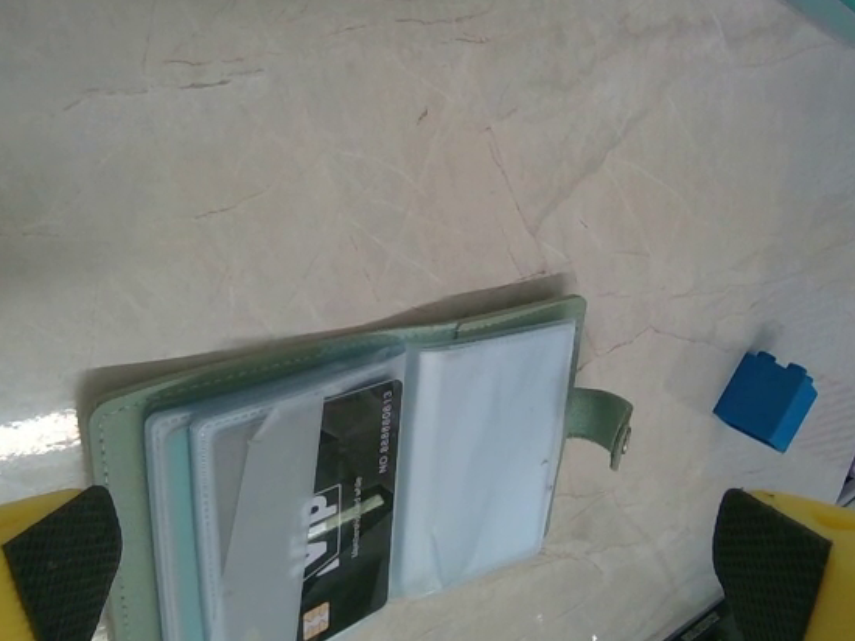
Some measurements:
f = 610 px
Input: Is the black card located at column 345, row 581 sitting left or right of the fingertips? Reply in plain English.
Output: With respect to the fingers, the black card located at column 345, row 581 is located on the left.
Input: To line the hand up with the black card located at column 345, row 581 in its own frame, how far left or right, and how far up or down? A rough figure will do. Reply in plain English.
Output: The alignment correction needed for the black card located at column 345, row 581 in the gripper's frame is 2 centimetres left and 9 centimetres down.
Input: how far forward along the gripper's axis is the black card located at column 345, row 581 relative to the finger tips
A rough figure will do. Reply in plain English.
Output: Along the tool axis, the black card located at column 345, row 581 sits beyond the tool tip by 6 centimetres.
